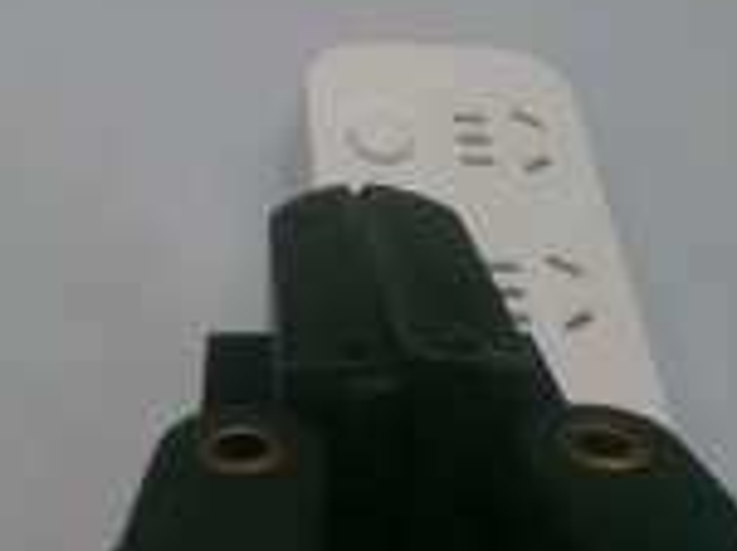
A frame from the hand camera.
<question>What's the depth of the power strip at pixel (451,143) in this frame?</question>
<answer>Its depth is about 24.9 centimetres.</answer>
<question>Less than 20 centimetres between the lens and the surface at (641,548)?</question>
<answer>yes</answer>
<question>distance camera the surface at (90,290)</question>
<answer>It's 24.4 centimetres away.</answer>
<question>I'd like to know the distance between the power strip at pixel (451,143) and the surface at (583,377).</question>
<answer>Straight line: 6.3 centimetres.</answer>
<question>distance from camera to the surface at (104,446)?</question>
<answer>Somewhere near 22.4 centimetres.</answer>
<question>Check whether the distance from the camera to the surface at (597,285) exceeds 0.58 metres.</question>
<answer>no</answer>
